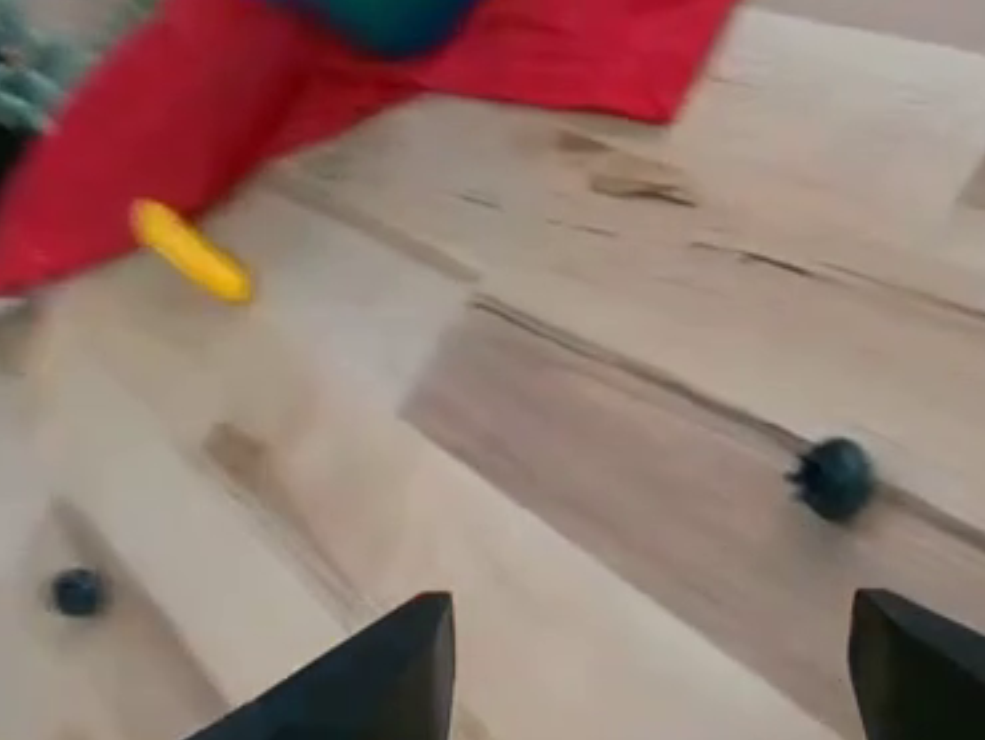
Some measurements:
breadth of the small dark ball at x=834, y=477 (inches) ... 0.6
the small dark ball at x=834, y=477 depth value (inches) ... 6.1
